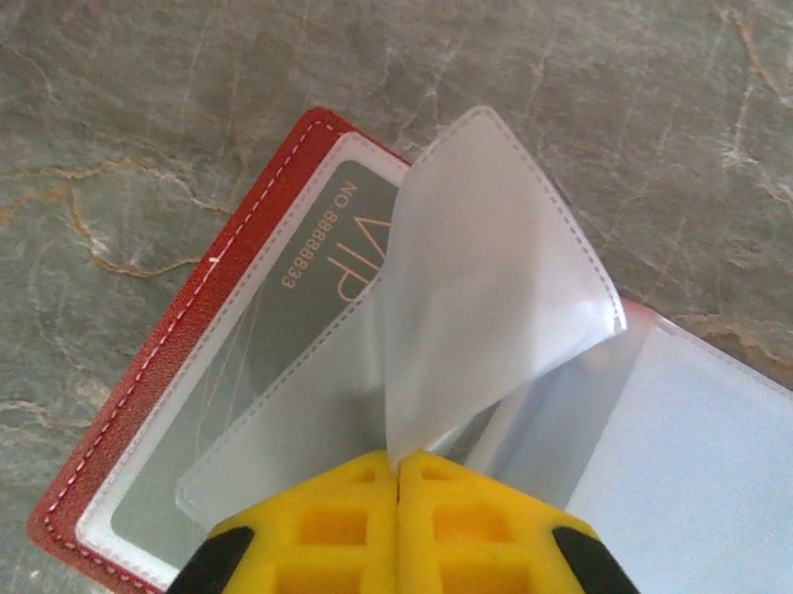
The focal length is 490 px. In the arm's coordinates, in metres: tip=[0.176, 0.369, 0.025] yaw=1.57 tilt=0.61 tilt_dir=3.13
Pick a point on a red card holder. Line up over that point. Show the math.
Red card holder: pixel (187, 335)
Going straight down, the gripper lands at: (402, 465)
Offset right in the image ≈ -0.046 m
Offset up in the image ≈ 0.027 m
Image right, in the arm's axes = (cos(yaw), sin(yaw)) = (cos(1.57), sin(1.57)) = (0.001, 1.000)
Image up, in the arm's axes = (-sin(yaw), cos(yaw)) = (-1.000, 0.001)
Move = offset right × image right + offset up × image up = -0.046 × (0.001, 1.000) + 0.027 × (-1.000, 0.001) = (-0.027, -0.046) m
New position = tip + move = (0.176, 0.369) + (-0.027, -0.046) = (0.149, 0.323) m
Distance to move = √((-0.027)² + (-0.046)²) = 0.053 m
Lined up before moving (within 0.02 m)? 0.053 ≥ 0.02, so no
